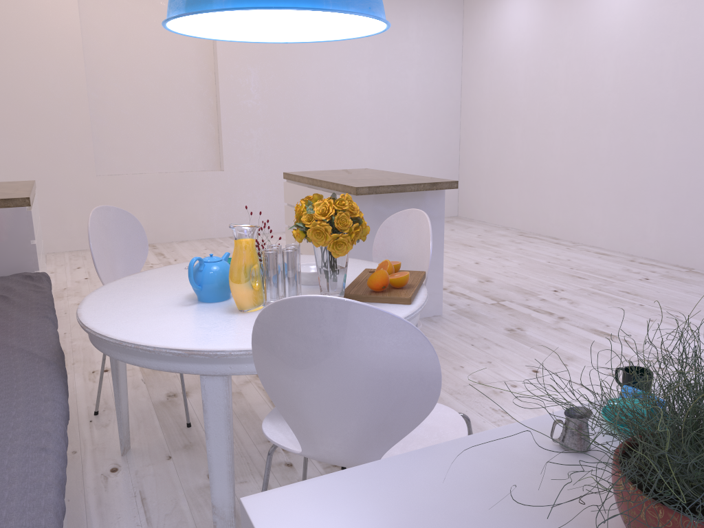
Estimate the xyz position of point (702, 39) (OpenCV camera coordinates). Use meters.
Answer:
(2.65, -1.70, 4.62)

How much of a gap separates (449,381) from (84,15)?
4.94 meters

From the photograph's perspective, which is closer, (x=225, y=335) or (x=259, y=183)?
(x=225, y=335)

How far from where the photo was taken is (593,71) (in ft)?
18.3

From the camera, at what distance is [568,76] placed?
585 centimetres

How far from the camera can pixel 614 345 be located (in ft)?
10.7

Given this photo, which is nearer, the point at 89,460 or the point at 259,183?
the point at 89,460

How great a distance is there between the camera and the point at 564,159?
6.00m

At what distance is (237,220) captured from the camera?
21.3 ft

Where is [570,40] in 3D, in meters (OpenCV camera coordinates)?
(2.07, -2.11, 5.77)

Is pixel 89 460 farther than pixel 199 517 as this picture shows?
Yes

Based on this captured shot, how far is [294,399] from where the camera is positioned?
133cm

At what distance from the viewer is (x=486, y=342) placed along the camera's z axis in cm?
332

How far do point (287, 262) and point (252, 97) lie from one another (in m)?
4.91

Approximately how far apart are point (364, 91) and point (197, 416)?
5081 mm

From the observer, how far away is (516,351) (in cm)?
319

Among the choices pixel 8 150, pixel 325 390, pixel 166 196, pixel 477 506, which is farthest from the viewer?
pixel 166 196

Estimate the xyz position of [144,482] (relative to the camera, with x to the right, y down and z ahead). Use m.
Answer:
(-0.70, 0.74, 2.06)

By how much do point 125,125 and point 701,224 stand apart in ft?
17.1

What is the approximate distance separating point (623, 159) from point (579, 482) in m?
5.02

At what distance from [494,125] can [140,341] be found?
5999 mm

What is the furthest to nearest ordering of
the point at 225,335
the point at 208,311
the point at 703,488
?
the point at 208,311, the point at 225,335, the point at 703,488

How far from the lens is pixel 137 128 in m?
6.02
